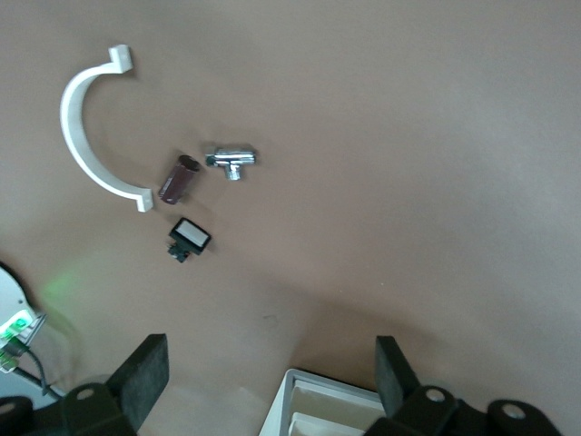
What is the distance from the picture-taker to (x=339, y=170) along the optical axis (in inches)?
16.79

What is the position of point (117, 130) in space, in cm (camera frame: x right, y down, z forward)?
(-22.1, -11.5, 44.0)

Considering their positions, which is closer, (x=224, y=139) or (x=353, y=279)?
(x=224, y=139)

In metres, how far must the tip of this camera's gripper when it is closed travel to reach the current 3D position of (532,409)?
0.10

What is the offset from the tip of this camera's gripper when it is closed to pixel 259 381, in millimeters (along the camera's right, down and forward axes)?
(-51, 225, 466)

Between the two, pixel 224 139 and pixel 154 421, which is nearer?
pixel 224 139

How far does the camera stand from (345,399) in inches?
22.85

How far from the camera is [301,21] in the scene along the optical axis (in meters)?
0.36

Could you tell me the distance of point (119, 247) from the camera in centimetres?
52.8

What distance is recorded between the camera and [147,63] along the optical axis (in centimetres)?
39.7

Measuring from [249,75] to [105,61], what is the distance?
17.0 centimetres

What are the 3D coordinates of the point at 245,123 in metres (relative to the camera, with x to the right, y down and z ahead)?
(-0.056, -0.116, 0.414)

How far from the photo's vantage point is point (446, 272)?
0.47 metres

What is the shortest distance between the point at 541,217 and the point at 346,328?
30.1 cm

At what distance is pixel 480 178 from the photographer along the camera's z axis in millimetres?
408

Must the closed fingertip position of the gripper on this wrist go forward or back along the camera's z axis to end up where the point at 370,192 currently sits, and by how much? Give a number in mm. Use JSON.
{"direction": "forward", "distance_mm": 270}

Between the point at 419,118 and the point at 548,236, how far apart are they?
22.5cm

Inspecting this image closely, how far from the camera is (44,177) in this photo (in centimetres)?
48.8

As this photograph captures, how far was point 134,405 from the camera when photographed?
4.81 inches

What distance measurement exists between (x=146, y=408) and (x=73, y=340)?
2.106 ft

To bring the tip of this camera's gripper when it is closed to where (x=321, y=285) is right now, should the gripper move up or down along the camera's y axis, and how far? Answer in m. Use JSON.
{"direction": "down", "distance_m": 0.030}

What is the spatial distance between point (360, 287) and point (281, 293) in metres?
0.12

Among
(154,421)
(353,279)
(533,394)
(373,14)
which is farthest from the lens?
(154,421)

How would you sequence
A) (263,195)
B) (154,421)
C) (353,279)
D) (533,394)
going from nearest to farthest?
1. (263,195)
2. (353,279)
3. (533,394)
4. (154,421)

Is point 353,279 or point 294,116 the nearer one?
point 294,116

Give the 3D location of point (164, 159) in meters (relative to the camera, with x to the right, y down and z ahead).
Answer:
(-0.165, -0.080, 0.450)

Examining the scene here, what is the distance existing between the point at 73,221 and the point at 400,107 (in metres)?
0.48
